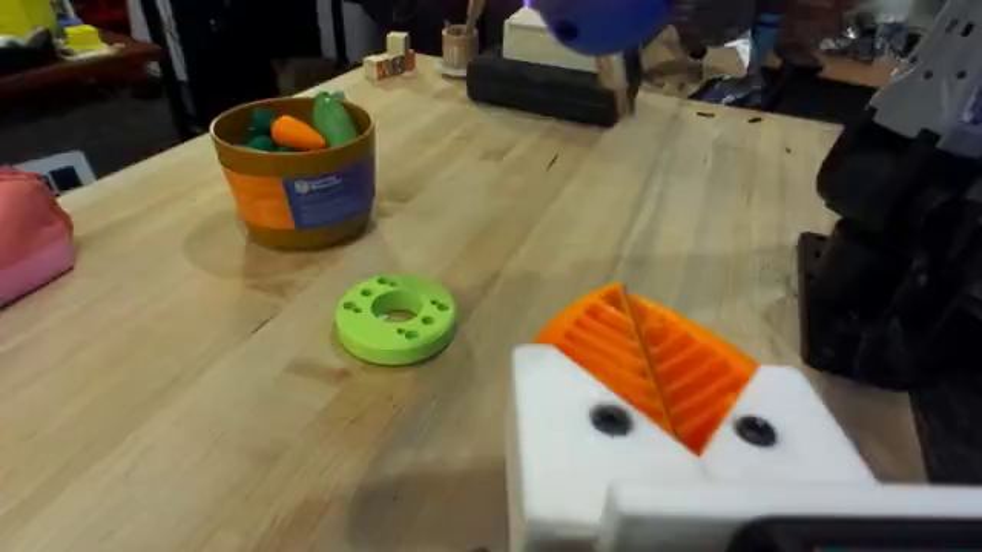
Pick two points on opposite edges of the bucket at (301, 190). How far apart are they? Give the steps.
True span: about 12.2 cm
Opposite edges: (224, 174), (373, 174)
Span in the image = 373 - 224 = 149 px
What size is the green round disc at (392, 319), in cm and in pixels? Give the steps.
True span: about 8.5 cm
Opposite edges: (336, 319), (454, 319)
Span in the image = 454 - 336 = 118 px
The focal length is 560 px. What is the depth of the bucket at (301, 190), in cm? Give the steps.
Depth = focal length * true span / span in the image = 560 * 12.2 / 149 = 45.9 cm
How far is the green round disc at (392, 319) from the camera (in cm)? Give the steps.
Depth = focal length * true span / span in the image = 560 * 8.5 / 118 = 40.3 cm
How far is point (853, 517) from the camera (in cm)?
8.0
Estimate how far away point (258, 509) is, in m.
0.30
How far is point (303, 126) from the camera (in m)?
0.51
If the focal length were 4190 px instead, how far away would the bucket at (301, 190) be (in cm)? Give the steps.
Depth = focal length * true span / span in the image = 4190 * 12.2 / 149 = 343.1 cm
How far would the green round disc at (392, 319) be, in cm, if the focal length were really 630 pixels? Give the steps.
Depth = focal length * true span / span in the image = 630 * 8.5 / 118 = 45.4 cm
